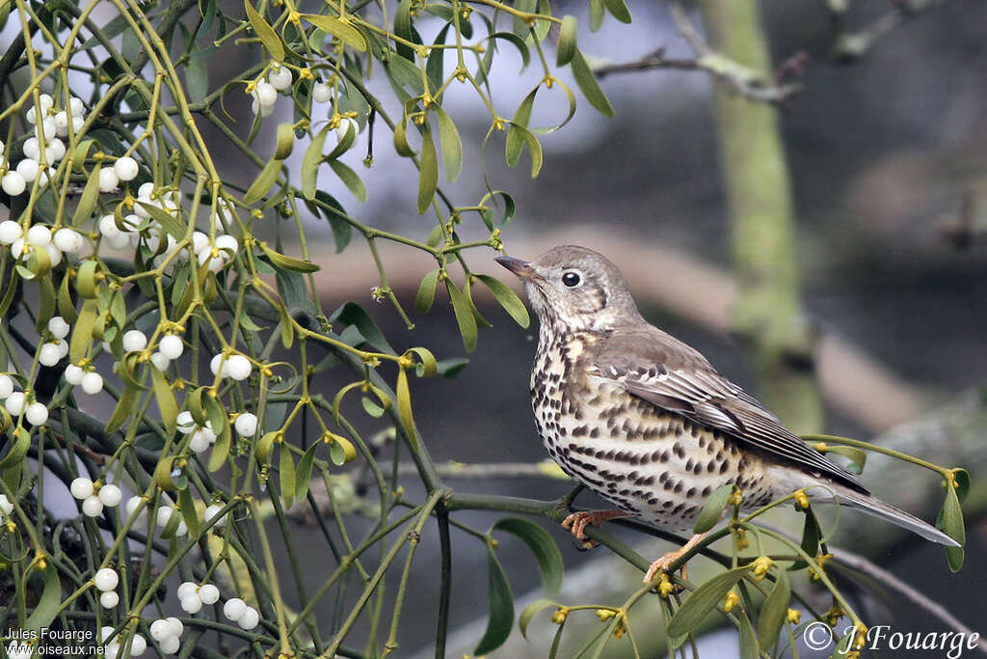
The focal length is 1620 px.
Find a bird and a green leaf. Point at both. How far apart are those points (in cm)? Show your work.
Bird: pixel (657, 411), depth ≈ 91.1 cm
Green leaf: pixel (952, 527), depth ≈ 69.6 cm
Gap across the image ≈ 11.1 cm
Depth gap = 91.1 − 69.6 = 21.5 cm
Distance = √(gap across the image² + depth gap²) = √(11.1² + 21.5²) = 24.2 cm
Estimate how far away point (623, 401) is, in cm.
90.6
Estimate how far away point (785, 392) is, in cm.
133.2
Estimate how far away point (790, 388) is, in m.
1.33
